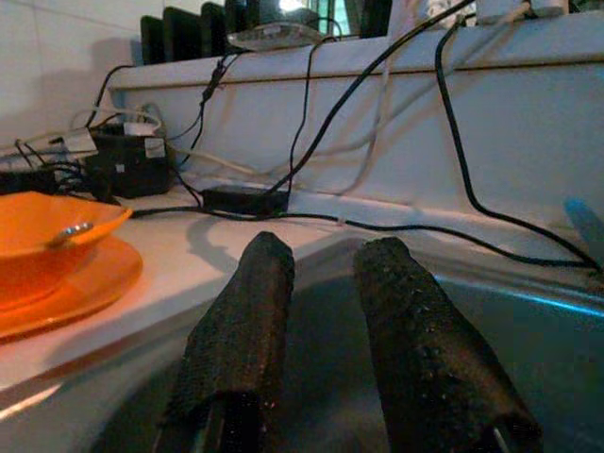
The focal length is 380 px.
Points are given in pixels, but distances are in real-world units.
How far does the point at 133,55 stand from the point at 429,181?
27.94 inches

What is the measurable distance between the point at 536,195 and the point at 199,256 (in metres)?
0.347

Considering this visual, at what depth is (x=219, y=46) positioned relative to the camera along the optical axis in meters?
0.676

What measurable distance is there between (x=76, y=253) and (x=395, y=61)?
0.360 metres

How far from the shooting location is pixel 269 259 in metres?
0.089

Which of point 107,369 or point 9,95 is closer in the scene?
point 107,369

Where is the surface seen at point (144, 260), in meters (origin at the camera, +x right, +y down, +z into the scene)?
(-0.155, 0.036, 0.378)

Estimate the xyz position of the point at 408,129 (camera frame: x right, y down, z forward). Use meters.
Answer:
(0.123, -0.109, 0.432)

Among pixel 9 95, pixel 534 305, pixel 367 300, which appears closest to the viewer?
pixel 367 300

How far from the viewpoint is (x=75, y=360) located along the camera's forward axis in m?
0.223

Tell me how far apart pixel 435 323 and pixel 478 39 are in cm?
38.5

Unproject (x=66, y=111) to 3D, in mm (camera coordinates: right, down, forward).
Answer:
(-455, -220, 733)

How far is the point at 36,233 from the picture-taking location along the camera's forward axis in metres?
0.347

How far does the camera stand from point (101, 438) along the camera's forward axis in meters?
0.180

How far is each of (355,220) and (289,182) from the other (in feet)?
0.351

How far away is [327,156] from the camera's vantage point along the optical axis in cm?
50.8

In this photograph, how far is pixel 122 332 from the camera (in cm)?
25.3

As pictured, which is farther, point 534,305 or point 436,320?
point 534,305

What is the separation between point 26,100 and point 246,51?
1.440 ft

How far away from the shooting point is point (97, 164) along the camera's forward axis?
642 mm

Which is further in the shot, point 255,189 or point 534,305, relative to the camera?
point 255,189

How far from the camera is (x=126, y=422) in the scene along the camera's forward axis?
0.642 ft

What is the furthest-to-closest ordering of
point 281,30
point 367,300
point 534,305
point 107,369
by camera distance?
1. point 281,30
2. point 534,305
3. point 107,369
4. point 367,300
